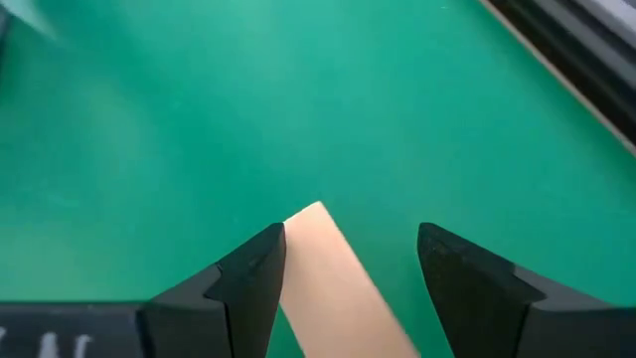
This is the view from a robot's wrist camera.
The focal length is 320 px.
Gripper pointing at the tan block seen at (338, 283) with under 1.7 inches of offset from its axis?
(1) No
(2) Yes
(2) Yes
